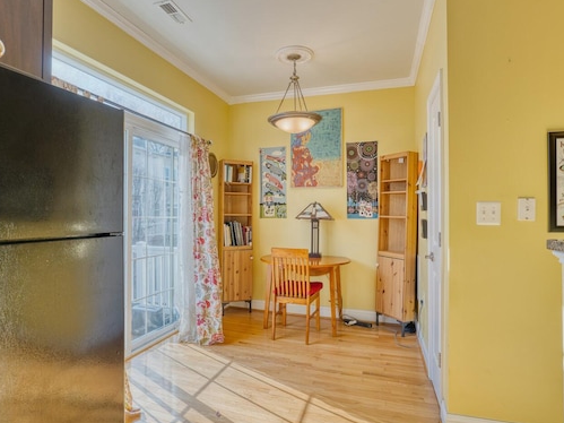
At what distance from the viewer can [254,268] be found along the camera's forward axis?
15.0 feet

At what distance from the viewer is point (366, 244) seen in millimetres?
4172

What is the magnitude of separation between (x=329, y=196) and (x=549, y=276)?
2545 millimetres

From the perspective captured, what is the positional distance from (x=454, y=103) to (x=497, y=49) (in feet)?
1.14

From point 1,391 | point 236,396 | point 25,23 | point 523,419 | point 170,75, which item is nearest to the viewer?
point 1,391

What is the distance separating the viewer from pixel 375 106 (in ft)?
13.6

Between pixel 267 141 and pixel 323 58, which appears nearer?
pixel 323 58

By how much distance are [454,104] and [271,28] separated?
5.15 feet

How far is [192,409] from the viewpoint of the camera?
2.25m

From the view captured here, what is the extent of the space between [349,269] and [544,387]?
2.38 meters

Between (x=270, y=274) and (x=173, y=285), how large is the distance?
1.01 metres

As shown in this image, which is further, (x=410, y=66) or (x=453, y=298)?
(x=410, y=66)

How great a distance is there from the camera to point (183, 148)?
345cm

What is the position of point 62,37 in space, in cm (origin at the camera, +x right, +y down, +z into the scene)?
(-139, -110, 215)

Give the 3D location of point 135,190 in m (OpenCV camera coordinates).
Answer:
(-1.27, -0.18, 2.96)

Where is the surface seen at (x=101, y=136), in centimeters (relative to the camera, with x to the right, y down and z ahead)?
(-61, -25, 114)

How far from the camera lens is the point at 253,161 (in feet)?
14.9

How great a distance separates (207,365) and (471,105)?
266 centimetres

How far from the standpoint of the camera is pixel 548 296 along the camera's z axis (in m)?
1.96

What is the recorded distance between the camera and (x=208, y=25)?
2.76 metres

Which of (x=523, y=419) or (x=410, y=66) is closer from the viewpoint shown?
(x=523, y=419)

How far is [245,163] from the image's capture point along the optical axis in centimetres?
443

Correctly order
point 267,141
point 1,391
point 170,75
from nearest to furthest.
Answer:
point 1,391 → point 170,75 → point 267,141
